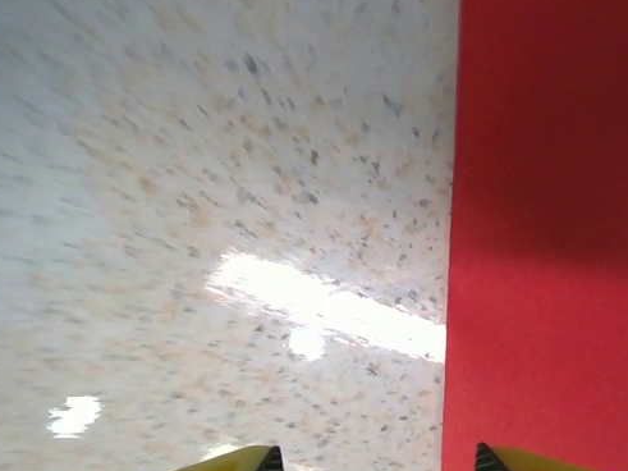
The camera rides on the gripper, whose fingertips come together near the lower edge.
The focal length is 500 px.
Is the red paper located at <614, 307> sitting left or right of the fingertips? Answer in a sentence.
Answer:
To line up with the red paper located at <614, 307>, the gripper must shift right.
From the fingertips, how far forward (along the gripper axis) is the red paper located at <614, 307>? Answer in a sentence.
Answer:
Measured along the approach axis, the fingertips are short of the red paper located at <614, 307> by 5.1 cm.
